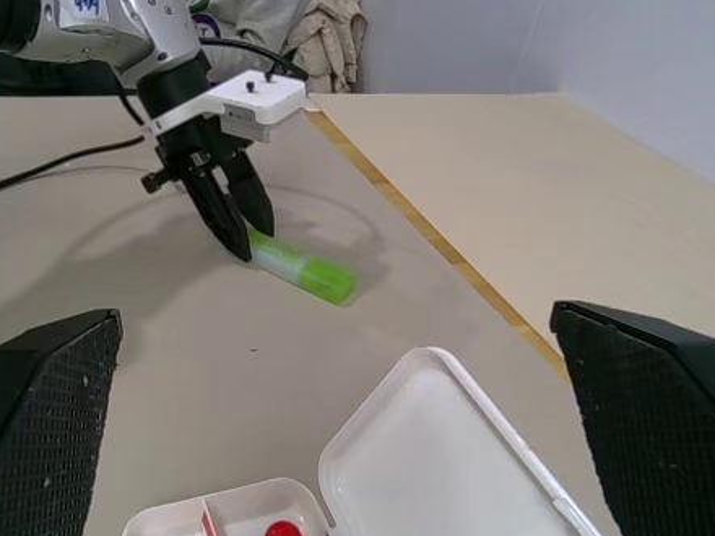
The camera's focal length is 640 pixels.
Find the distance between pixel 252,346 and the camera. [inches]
about 15.0 in

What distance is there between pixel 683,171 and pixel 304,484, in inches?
about 24.8 in

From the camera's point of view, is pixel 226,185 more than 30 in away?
no

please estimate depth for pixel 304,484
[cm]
about 31.0 cm

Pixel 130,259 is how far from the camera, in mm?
about 423 mm

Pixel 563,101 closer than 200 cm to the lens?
yes

